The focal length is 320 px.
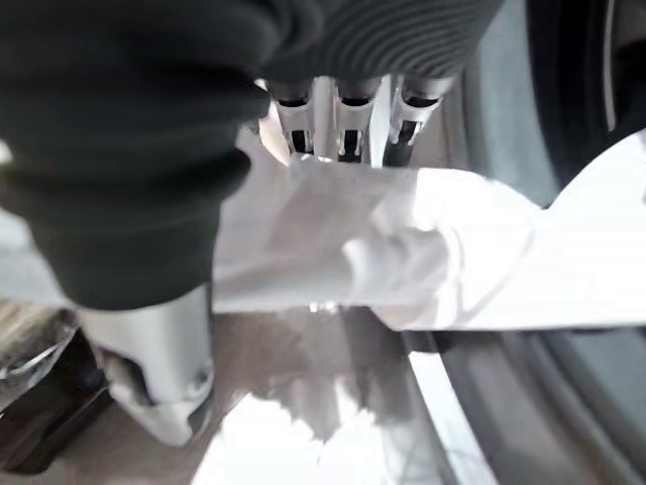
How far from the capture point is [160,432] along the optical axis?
93mm

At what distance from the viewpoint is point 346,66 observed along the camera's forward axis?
0.07 metres

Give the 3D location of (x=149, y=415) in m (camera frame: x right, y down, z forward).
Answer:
(-0.043, 0.043, 0.087)

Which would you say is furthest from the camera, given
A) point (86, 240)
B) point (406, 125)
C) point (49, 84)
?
point (406, 125)

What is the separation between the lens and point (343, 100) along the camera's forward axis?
0.407 feet

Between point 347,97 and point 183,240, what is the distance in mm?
90

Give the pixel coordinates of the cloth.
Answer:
(404, 253)

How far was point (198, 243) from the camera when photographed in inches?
2.60

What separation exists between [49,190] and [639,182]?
193 mm

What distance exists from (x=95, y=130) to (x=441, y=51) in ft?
0.22

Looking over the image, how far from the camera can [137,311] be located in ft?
0.22

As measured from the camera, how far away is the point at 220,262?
10.4 centimetres

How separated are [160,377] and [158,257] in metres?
0.04

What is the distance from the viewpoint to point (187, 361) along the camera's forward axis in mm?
82

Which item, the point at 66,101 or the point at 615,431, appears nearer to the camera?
the point at 66,101

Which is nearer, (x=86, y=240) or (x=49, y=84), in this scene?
(x=49, y=84)

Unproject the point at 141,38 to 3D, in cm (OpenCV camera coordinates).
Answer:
(-2.1, -2.7, 4.0)

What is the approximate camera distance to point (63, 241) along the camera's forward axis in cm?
7.0
